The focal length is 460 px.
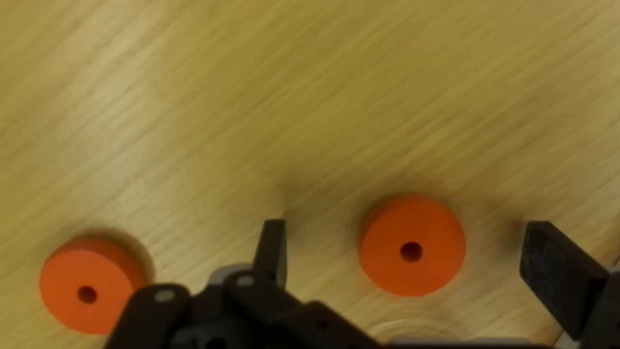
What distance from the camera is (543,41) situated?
0.471ft

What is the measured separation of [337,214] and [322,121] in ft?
0.11

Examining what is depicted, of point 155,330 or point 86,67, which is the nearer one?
point 155,330

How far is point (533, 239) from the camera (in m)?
0.15

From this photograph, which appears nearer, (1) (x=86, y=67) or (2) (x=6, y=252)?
(1) (x=86, y=67)

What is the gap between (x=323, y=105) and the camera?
15.4cm

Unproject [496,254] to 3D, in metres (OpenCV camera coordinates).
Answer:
(0.068, 0.029, 0.166)

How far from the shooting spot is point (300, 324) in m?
0.09

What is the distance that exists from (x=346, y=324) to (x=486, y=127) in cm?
9.2

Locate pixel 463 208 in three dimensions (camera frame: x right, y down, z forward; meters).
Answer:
(0.055, 0.012, 0.162)

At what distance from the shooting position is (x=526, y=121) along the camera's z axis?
0.15 m

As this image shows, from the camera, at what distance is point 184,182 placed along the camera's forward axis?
0.17 metres

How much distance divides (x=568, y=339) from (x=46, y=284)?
0.637ft

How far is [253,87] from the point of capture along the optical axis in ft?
0.50

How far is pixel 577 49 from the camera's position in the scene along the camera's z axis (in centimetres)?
14.4

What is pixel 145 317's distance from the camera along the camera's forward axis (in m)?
0.10

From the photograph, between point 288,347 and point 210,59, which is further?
point 210,59

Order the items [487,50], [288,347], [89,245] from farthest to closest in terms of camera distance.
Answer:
[89,245] > [487,50] > [288,347]

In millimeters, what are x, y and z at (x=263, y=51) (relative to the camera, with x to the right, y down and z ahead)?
(-15, -40, 150)

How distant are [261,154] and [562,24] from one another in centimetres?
10.5

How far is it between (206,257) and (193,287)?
14 millimetres

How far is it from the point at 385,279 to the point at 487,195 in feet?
0.15

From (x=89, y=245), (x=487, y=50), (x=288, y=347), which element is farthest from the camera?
(x=89, y=245)
